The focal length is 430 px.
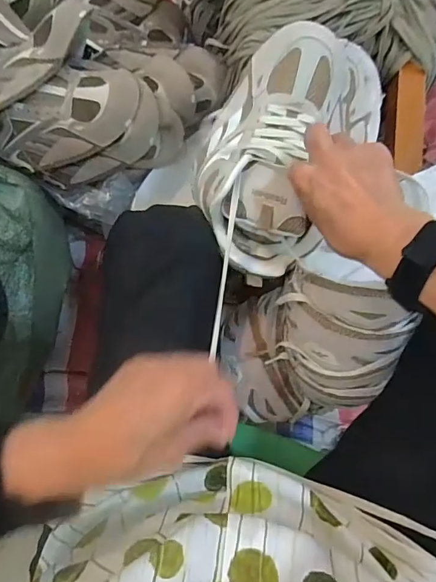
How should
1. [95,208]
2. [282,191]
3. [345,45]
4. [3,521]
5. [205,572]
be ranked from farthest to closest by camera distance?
[95,208] → [345,45] → [282,191] → [205,572] → [3,521]

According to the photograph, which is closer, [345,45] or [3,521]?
[3,521]

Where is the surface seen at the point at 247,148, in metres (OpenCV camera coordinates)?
(0.027, -0.128, 0.392)

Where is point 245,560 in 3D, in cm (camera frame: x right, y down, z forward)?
(1.8, 17.5, 27.9)

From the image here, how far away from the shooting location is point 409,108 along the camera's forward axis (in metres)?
0.521

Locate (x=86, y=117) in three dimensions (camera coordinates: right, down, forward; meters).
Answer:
(-0.171, -0.225, 0.565)

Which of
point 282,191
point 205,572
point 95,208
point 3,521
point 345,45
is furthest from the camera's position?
point 95,208

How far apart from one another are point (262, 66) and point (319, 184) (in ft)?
0.558

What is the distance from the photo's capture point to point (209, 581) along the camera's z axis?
10.56 inches

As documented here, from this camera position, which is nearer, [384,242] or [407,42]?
[384,242]

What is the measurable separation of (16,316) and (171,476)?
12.34 inches

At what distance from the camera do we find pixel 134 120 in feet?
1.835

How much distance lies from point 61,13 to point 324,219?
17.81 inches

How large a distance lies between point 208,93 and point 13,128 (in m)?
0.267

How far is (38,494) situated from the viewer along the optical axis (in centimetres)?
23.5

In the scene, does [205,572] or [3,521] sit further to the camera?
[205,572]

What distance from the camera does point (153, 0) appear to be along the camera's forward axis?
71.0cm

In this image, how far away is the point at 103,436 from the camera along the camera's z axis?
25.5 cm

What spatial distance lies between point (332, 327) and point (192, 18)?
2.188 feet

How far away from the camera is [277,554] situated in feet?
0.942

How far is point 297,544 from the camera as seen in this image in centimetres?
29.2

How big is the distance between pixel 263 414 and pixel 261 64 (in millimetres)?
373

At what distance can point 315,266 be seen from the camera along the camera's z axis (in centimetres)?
46.3
